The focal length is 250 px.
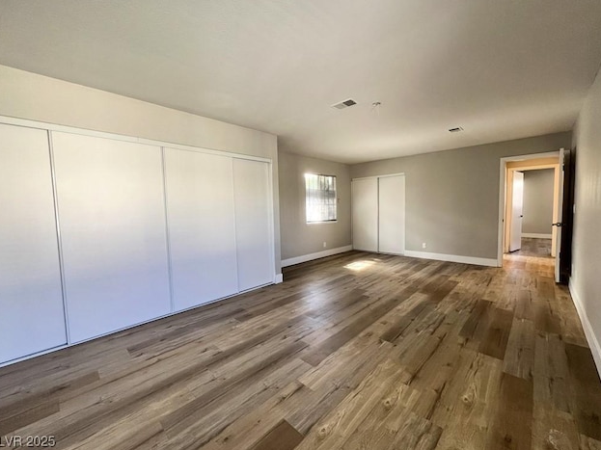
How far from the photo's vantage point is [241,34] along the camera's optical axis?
180cm

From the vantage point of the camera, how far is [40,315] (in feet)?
7.71

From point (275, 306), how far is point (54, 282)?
2.31m

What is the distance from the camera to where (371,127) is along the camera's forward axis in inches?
153

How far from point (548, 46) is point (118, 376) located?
14.4 ft

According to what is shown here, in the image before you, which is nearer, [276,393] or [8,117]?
[276,393]

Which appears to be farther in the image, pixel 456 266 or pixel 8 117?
pixel 456 266

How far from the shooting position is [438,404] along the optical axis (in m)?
1.63

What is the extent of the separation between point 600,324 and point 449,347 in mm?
1134

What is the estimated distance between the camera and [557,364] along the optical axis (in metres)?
1.98

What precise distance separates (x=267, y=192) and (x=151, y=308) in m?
2.35

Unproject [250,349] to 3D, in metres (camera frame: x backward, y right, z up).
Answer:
(-2.35, -0.47, -1.18)

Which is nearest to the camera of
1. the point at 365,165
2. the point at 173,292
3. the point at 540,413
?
the point at 540,413

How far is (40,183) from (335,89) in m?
3.01

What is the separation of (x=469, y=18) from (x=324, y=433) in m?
2.82

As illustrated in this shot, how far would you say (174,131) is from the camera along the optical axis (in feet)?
10.2

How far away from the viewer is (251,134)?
3913 mm

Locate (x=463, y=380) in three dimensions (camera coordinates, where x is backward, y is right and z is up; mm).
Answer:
(-1842, 1226, -1165)

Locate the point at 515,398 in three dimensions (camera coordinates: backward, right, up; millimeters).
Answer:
(-1648, 1450, -1168)

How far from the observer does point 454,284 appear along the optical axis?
13.1 ft

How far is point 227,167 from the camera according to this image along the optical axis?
3645 millimetres

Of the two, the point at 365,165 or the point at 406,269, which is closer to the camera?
the point at 406,269

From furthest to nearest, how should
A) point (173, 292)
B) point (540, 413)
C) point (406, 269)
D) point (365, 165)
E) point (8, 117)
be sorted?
point (365, 165), point (406, 269), point (173, 292), point (8, 117), point (540, 413)
